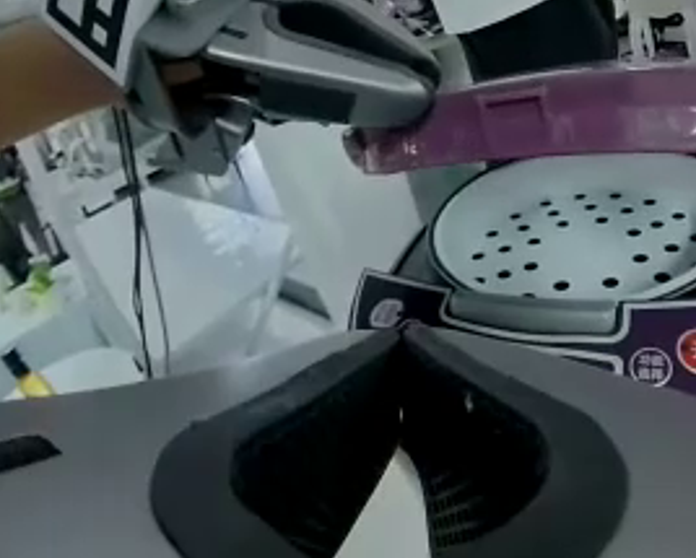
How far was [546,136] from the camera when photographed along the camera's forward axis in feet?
0.451

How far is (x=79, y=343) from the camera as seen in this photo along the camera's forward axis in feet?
4.164

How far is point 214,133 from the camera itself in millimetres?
206

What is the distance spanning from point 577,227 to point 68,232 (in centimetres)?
84.7

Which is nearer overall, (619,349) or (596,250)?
(619,349)

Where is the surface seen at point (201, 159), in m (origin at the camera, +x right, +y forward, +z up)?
(-0.091, 0.227, 0.068)

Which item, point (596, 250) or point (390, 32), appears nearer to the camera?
point (390, 32)

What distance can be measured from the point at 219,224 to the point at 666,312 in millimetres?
1540

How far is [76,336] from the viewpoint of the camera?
1257 millimetres

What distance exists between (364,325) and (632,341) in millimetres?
131

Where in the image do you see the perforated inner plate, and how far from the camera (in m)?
[593, 221], 0.301 m

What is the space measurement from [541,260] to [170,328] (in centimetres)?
98.3

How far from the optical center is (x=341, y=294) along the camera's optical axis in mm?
1002

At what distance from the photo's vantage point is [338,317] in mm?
1116

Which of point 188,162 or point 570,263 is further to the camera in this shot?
point 570,263

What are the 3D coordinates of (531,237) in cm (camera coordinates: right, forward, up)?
(15.8, 32.1, 3.0)

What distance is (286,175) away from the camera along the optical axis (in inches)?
33.29

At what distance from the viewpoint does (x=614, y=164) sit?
311 mm
